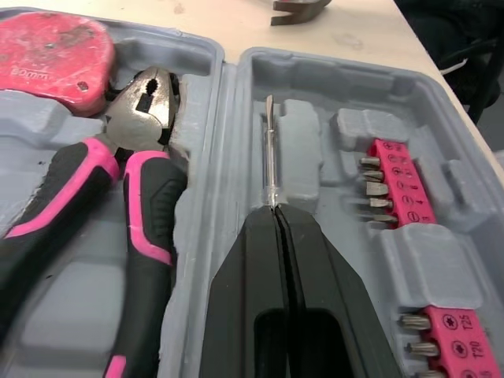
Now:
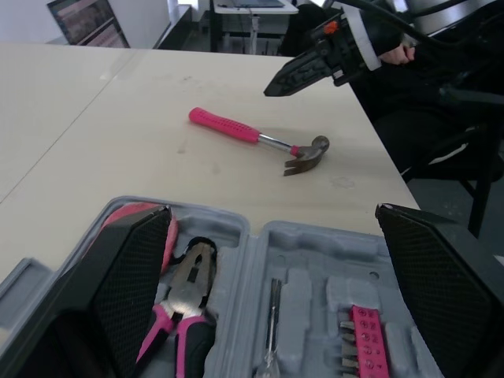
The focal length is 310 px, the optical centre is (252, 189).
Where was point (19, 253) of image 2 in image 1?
out of view
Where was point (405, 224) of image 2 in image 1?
on the gripper
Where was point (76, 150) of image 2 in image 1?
out of view
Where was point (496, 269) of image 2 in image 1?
on the gripper
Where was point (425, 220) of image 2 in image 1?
on the gripper
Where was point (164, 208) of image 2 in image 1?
on the gripper
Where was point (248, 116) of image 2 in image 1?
out of view
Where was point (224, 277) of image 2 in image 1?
[197, 110]
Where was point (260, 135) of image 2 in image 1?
out of view
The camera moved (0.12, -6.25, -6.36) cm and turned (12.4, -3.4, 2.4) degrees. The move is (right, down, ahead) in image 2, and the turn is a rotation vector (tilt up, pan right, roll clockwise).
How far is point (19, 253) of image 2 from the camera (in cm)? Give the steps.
Match in image 1: out of view, so can't triangulate
Depth ~ 22.7 cm
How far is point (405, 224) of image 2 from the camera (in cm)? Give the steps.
Match in image 1: it moves with the camera, so can't triangulate
Depth ~ 8.4 cm
